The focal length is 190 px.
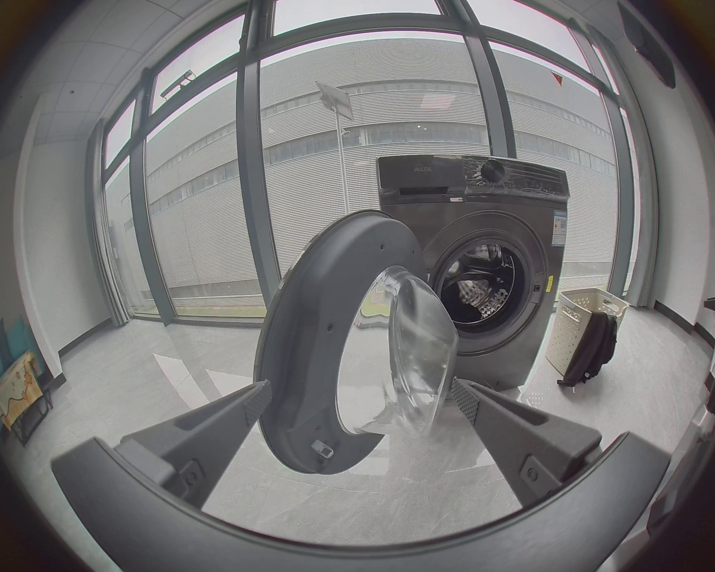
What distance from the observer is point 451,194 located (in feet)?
1.372

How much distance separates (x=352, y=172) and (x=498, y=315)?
1006mm

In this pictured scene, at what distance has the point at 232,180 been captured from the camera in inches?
41.58

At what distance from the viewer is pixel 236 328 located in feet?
4.643

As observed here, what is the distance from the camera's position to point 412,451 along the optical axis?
0.494 m

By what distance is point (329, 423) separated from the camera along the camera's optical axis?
0.646 feet

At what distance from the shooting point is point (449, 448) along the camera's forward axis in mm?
474

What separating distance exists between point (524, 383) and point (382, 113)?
1525 mm

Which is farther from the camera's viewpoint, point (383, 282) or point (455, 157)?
point (455, 157)

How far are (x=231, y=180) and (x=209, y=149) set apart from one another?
344mm

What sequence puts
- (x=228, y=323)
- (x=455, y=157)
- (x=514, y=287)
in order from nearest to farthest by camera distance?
(x=455, y=157) → (x=514, y=287) → (x=228, y=323)

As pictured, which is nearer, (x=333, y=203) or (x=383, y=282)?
(x=383, y=282)

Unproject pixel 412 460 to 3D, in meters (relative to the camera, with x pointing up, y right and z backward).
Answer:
(-0.548, 0.175, -0.465)

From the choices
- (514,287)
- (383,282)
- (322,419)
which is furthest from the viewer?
(514,287)

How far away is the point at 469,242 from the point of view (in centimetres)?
46.0

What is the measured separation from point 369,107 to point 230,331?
1.845m

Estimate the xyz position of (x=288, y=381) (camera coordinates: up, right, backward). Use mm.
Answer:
(-87, -63, -160)

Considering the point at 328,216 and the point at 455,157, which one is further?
the point at 328,216

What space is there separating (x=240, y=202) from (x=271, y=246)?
1.240ft

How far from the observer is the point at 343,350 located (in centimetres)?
20.8

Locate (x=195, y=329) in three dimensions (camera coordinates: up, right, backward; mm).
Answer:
(-401, -1468, -1421)

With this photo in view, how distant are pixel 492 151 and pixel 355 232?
1.232 metres

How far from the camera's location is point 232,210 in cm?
113.4
